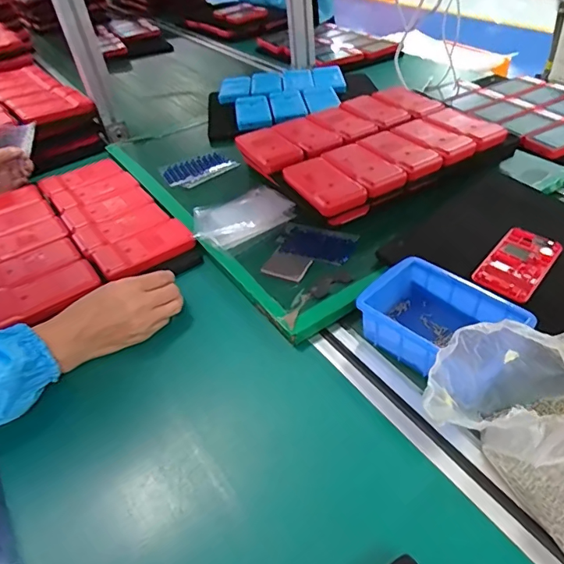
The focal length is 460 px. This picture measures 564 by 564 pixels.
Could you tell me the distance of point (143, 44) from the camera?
1.437m

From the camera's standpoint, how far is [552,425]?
0.935ft

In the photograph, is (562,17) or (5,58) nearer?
(5,58)

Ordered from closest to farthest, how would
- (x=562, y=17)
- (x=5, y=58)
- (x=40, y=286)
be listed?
1. (x=40, y=286)
2. (x=5, y=58)
3. (x=562, y=17)

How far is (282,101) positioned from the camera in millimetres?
916

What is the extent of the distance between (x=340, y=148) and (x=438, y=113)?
0.193 m

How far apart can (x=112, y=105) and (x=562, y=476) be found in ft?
2.962

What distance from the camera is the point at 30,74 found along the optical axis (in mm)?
1019

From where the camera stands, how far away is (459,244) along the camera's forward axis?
23.60 inches

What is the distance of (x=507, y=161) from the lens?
700 millimetres

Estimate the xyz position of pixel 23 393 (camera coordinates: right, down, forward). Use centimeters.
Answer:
(-24.8, 10.8, 46.2)

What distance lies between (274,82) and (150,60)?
0.591 m

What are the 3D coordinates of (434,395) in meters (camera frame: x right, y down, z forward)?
(0.114, 0.085, 0.336)

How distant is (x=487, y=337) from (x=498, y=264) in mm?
187

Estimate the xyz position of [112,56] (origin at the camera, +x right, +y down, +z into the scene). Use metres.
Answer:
(-0.462, -0.619, 1.331)

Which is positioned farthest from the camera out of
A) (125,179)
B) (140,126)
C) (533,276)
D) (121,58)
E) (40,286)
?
(121,58)

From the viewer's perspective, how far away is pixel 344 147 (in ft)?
2.171

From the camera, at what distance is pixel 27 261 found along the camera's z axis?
621 mm

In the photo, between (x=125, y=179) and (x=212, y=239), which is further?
(x=125, y=179)

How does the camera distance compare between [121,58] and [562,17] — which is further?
[562,17]

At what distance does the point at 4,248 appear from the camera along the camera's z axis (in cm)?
64.5

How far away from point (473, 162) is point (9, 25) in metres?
1.460

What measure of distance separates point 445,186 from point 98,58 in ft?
2.077
